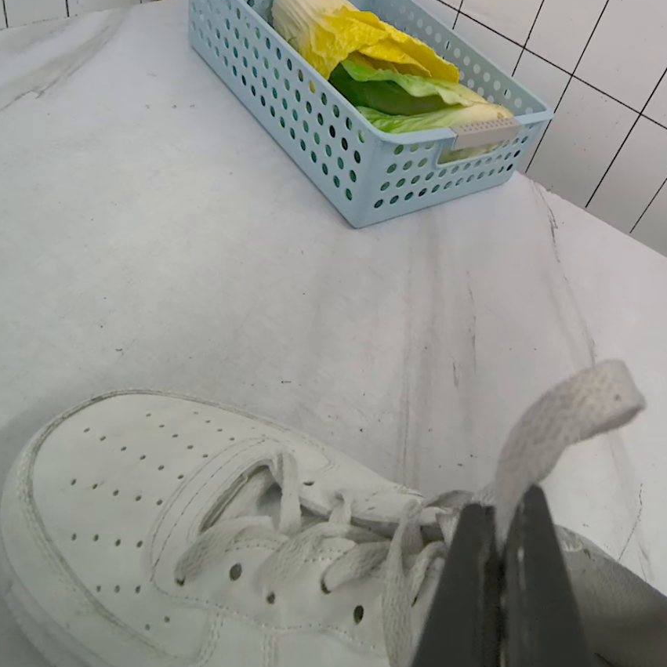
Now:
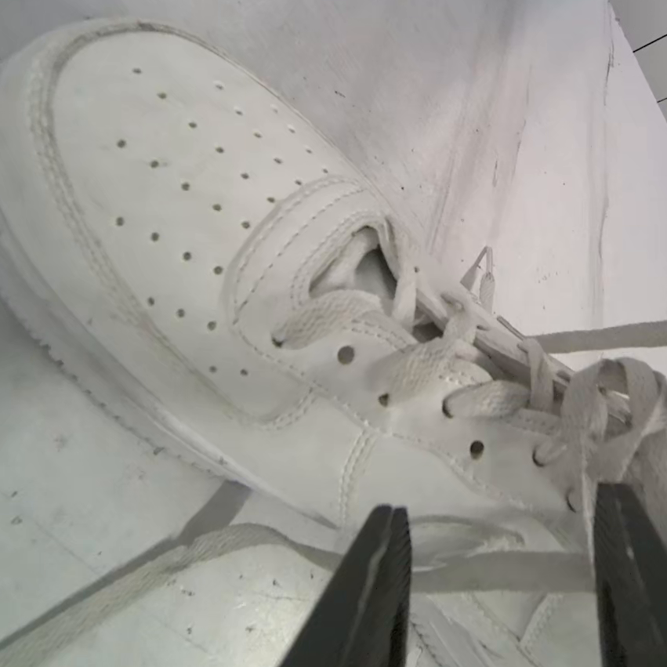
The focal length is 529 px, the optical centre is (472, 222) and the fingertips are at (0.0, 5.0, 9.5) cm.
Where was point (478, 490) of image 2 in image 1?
[367, 652]
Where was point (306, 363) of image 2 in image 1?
[206, 591]
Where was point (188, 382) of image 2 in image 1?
[134, 646]
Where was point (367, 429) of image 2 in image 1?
[266, 632]
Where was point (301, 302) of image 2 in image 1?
[192, 542]
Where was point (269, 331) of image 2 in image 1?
[172, 575]
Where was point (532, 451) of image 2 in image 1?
[397, 594]
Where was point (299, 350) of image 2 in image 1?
[196, 581]
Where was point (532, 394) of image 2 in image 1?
[393, 544]
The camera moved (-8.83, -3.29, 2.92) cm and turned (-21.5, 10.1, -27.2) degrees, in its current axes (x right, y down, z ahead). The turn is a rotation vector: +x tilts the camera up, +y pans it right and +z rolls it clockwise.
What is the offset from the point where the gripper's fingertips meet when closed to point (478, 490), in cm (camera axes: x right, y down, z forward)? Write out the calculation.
Match in image 1: (367, 652)
Lens distortion: small
Corrected for the turn = (367, 652) rotated by (21.5, -10.1, 27.2) degrees = (170, 315)
Shift in x = 170 - 478 = -308 px
Pixels from centre = 170 - 472 = -302 px
Depth = (focal length * move right - pixels from centre * move ahead) / shift = (529 * (-8.83) - (-302) * 2.92) / (-308) = (-4671.07 - (-881.84)) / (-308) = -3789.23 / (-308) = 12.3 cm
Right of the camera: about 0.1 cm
Down from the camera: about 5.8 cm
Offset = (right, down, depth) - fingertips = (0.1, 5.8, 12.3) - (0.0, 5.0, 9.5) = (0.1, 0.8, 2.8) cm
Would closing now pinch that exact spot? no
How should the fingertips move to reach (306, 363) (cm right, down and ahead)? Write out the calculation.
Match in image 1: (206, 591)
Lens distortion: small
Corrected for the turn = (206, 591) rotated by (21.5, -10.1, 27.2) degrees = (25, 209)
Shift in x = 25 - 306 = -281 px
Pixels from centre = 25 - 472 = -447 px
Depth = (focal length * move right - pixels from centre * move ahead) / shift = (529 * (-8.83) - (-447) * 2.92) / (-281) = (-4671.07 - (-1305.24)) / (-281) = -3365.83 / (-281) = 12.0 cm
Right of the camera: about -3.8 cm
Down from the camera: about 3.0 cm
Offset = (right, down, depth) - fingertips = (-3.8, 3.0, 12.0) - (0.0, 5.0, 9.5) = (-3.8, -2.0, 2.5) cm
Would closing now pinch that exact spot? no
